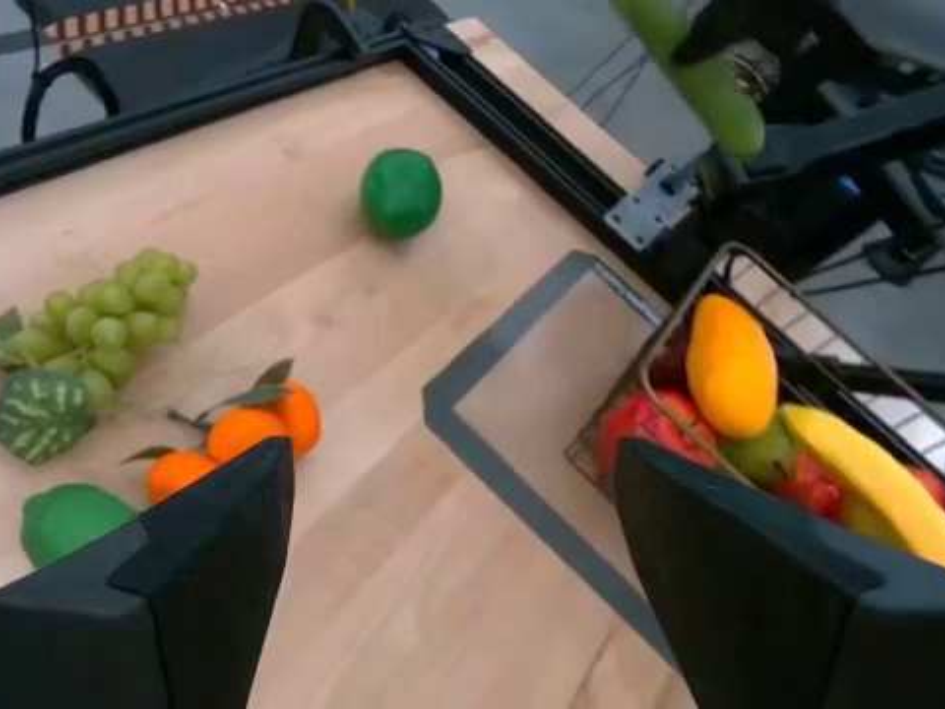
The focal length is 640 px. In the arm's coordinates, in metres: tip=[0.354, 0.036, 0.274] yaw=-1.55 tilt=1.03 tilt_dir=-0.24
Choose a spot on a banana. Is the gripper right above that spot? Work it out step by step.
Banana: pixel (871, 473)
Spot straight below the gripper: (192, 696)
Offset right in the image ~ 0.381 m
Offset up in the image ~ 0.131 m
Image right, in the arm's axes = (cos(yaw), sin(yaw)) = (cos(-1.55), sin(-1.55)) = (0.021, -1.000)
Image up, in the arm's axes = (-sin(yaw), cos(yaw)) = (1.000, 0.021)
Move = offset right * image right + offset up * image up = 0.381 * (0.021, -1.000) + 0.131 * (1.000, 0.021) = (0.139, -0.378) m
New position = tip + move = (0.354, 0.036) + (0.139, -0.378) = (0.493, -0.342) m
Length of the move = sqrt(0.139**2 + (-0.378)**2) = 0.403 m
Lined up (within 0.02 m)? 0.403 >= 0.02, so no
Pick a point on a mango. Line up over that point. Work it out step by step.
Mango: pixel (731, 363)
Spot straight below the gripper: (192, 696)
Offset right in the image ~ 0.309 m
Offset up in the image ~ 0.209 m
Image right, in the arm's axes = (cos(yaw), sin(yaw)) = (cos(-1.55), sin(-1.55)) = (0.021, -1.000)
Image up, in the arm's axes = (-sin(yaw), cos(yaw)) = (1.000, 0.021)
Move = offset right * image right + offset up * image up = 0.309 * (0.021, -1.000) + 0.209 * (1.000, 0.021) = (0.215, -0.305) m
New position = tip + move = (0.354, 0.036) + (0.215, -0.305) = (0.569, -0.269) m
Length of the move = sqrt(0.215**2 + (-0.305)**2) = 0.373 m
Lined up before moving (within 0.02 m)? 0.373 >= 0.02, so no
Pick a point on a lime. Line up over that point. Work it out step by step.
Lime: pixel (398, 178)
Spot straight below the gripper: (192, 696)
Offset right in the image ~ 0.080 m
Offset up in the image ~ 0.355 m
Image right, in the arm's axes = (cos(yaw), sin(yaw)) = (cos(-1.55), sin(-1.55)) = (0.021, -1.000)
Image up, in the arm's axes = (-sin(yaw), cos(yaw)) = (1.000, 0.021)
Move = offset right * image right + offset up * image up = 0.080 * (0.021, -1.000) + 0.355 * (1.000, 0.021) = (0.357, -0.073) m
New position = tip + move = (0.354, 0.036) + (0.357, -0.073) = (0.711, -0.037) m
Length of the move = sqrt(0.357**2 + (-0.073)**2) = 0.364 m
Lined up before moving (within 0.02 m)? 0.364 >= 0.02, so no
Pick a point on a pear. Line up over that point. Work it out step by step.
Pear: pixel (762, 455)
Spot straight below the gripper: (192, 696)
Offset right in the image ~ 0.341 m
Offset up in the image ~ 0.155 m
Image right, in the arm's axes = (cos(yaw), sin(yaw)) = (cos(-1.55), sin(-1.55)) = (0.021, -1.000)
Image up, in the arm's axes = (-sin(yaw), cos(yaw)) = (1.000, 0.021)
Move = offset right * image right + offset up * image up = 0.341 * (0.021, -1.000) + 0.155 * (1.000, 0.021) = (0.162, -0.338) m
New position = tip + move = (0.354, 0.036) + (0.162, -0.338) = (0.516, -0.302) m
Length of the move = sqrt(0.162**2 + (-0.338)**2) = 0.375 m
Lined up before moving (within 0.02 m)? 0.375 >= 0.02, so no
